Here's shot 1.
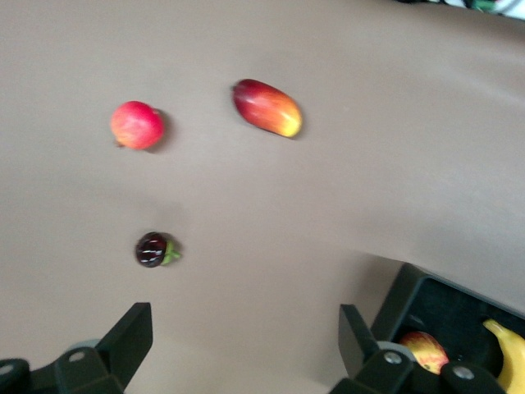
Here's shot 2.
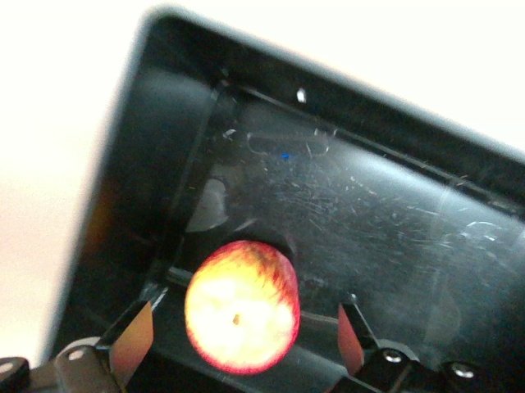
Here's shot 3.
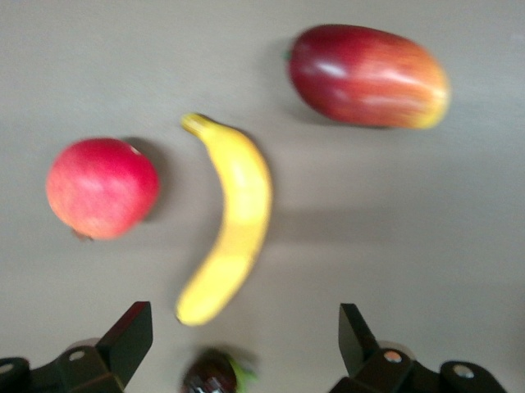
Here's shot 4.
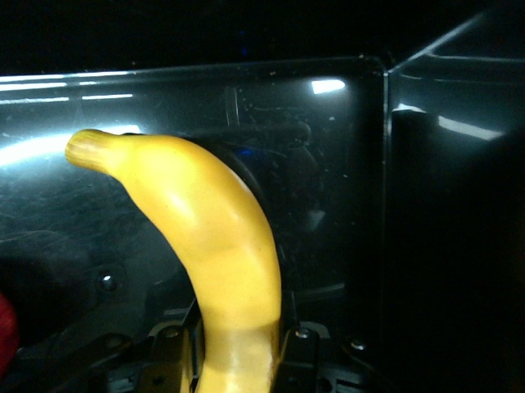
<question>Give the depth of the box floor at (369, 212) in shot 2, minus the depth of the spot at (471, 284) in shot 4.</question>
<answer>0.088 m</answer>
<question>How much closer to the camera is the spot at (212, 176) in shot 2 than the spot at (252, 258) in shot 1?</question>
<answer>0.335 m</answer>
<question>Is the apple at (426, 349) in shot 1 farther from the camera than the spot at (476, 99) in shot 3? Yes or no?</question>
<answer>yes</answer>
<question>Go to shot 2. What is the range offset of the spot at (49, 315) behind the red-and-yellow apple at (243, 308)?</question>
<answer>0.097 m</answer>
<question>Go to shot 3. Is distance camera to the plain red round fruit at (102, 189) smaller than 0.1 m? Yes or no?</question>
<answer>no</answer>
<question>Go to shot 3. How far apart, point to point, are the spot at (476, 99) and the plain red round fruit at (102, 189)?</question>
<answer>0.306 m</answer>
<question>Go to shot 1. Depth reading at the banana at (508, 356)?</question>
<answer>0.494 m</answer>
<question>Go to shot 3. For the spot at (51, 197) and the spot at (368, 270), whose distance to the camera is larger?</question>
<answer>the spot at (368, 270)</answer>
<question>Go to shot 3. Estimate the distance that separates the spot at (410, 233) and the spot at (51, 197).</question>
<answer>0.301 m</answer>
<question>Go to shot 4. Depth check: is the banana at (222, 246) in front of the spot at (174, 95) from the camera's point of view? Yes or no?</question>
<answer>yes</answer>
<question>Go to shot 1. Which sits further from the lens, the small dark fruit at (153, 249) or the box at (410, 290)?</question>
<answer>the small dark fruit</answer>
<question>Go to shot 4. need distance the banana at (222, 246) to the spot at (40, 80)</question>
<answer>0.122 m</answer>
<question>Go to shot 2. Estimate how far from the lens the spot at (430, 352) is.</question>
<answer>0.238 m</answer>
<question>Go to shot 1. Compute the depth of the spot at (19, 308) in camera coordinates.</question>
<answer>0.636 m</answer>
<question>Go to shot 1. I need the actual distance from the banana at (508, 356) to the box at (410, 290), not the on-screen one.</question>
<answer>0.219 m</answer>
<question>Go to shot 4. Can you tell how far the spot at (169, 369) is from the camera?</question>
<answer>0.090 m</answer>
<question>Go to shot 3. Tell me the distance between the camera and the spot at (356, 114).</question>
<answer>0.227 m</answer>
